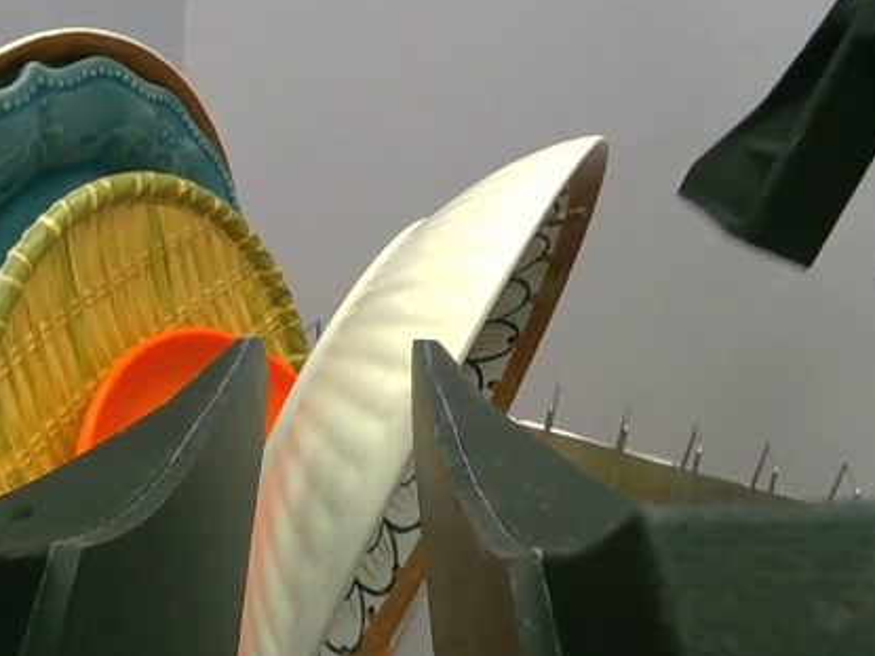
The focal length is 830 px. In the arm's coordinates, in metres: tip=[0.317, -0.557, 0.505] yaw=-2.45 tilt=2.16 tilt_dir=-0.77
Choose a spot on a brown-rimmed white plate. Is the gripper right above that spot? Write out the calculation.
Brown-rimmed white plate: pixel (420, 300)
Where the gripper would land: (326, 431)
Offset right in the image ≈ 0.014 m
Offset up in the image ≈ 0.013 m
Image right, in the arm's axes = (cos(yaw), sin(yaw)) = (cos(-2.45), sin(-2.45)) = (-0.770, -0.638)
Image up, in the arm's axes = (-sin(yaw), cos(yaw)) = (0.638, -0.770)
Move = offset right · image right + offset up · image up = 0.014 · (-0.770, -0.638) + 0.013 · (0.638, -0.770) = (-0.002, -0.019) m
Target = tip + move = (0.317, -0.557) + (-0.002, -0.019) = (0.315, -0.576) m
Length of the move = √((-0.002)² + (-0.019)²) = 0.019 m
Lined up (within 0.02 m)? 0.019 < 0.02, so yes
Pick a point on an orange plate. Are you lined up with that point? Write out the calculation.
Orange plate: pixel (152, 374)
Where the gripper would land: (326, 431)
Offset right in the image ≈ -0.060 m
Offset up in the image ≈ 0.121 m
Image right, in the arm's axes = (cos(yaw), sin(yaw)) = (cos(-2.45), sin(-2.45)) = (-0.770, -0.638)
Image up, in the arm's axes = (-sin(yaw), cos(yaw)) = (0.638, -0.770)
Move = offset right · image right + offset up · image up = -0.060 · (-0.770, -0.638) + 0.121 · (0.638, -0.770) = (0.123, -0.055) m
Target = tip + move = (0.317, -0.557) + (0.123, -0.055) = (0.440, -0.612) m
Length of the move = √(0.123² + (-0.055)²) = 0.135 m
Lined up (within 0.02 m)? 0.135 ≥ 0.02, so no
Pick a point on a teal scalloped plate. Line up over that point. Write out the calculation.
Teal scalloped plate: pixel (9, 216)
Where the gripper would land: (326, 431)
Offset right in the image ≈ -0.103 m
Offset up in the image ≈ 0.103 m
Image right, in the arm's axes = (cos(yaw), sin(yaw)) = (cos(-2.45), sin(-2.45)) = (-0.770, -0.638)
Image up, in the arm's axes = (-sin(yaw), cos(yaw)) = (0.638, -0.770)
Move = offset right · image right + offset up · image up = -0.103 · (-0.770, -0.638) + 0.103 · (0.638, -0.770) = (0.145, -0.014) m
Target = tip + move = (0.317, -0.557) + (0.145, -0.014) = (0.462, -0.571) m
Length of the move = √(0.145² + (-0.014)²) = 0.146 m
Lined up to begin with (within 0.02 m)? 0.146 ≥ 0.02, so no
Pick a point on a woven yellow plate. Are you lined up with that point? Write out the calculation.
Woven yellow plate: pixel (114, 300)
Where the gripper would land: (326, 431)
Offset right in the image ≈ -0.075 m
Offset up in the image ≈ 0.124 m
Image right, in the arm's axes = (cos(yaw), sin(yaw)) = (cos(-2.45), sin(-2.45)) = (-0.770, -0.638)
Image up, in the arm's axes = (-sin(yaw), cos(yaw)) = (0.638, -0.770)
Move = offset right · image right + offset up · image up = -0.075 · (-0.770, -0.638) + 0.124 · (0.638, -0.770) = (0.137, -0.048) m
Target = tip + move = (0.317, -0.557) + (0.137, -0.048) = (0.454, -0.605) m
Length of the move = √(0.137² + (-0.048)²) = 0.145 m
Lined up (within 0.02 m)? 0.145 ≥ 0.02, so no
